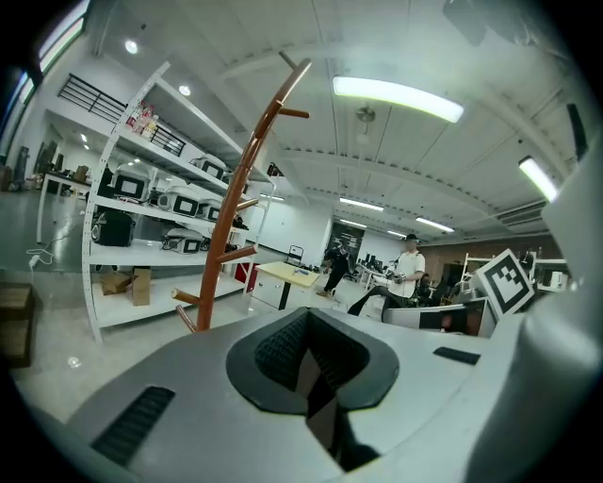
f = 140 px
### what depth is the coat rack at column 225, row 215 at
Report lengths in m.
Somewhere near 0.261 meters.

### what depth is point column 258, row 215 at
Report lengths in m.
Somewhere near 6.164 meters.

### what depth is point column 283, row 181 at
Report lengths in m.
Somewhere near 5.275 meters.

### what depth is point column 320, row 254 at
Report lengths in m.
Somewhere near 5.004 meters.

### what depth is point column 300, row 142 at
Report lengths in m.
Somewhere near 2.496 meters.

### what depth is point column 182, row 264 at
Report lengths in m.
Somewhere near 1.043 meters.

